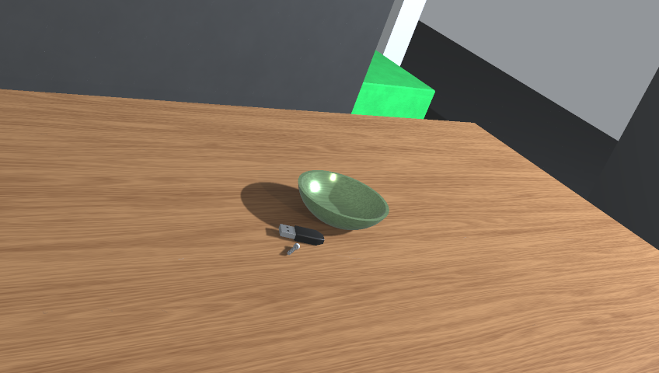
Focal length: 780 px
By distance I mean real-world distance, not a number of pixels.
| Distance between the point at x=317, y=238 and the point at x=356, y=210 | 8.4 centimetres |
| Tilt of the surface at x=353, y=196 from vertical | 40° |
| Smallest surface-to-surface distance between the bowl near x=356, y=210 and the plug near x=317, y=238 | 1.6 centimetres |
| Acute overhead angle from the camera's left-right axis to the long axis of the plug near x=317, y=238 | 9° |
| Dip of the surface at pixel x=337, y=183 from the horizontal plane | 58° |
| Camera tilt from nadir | 66° |
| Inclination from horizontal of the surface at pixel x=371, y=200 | 60° |
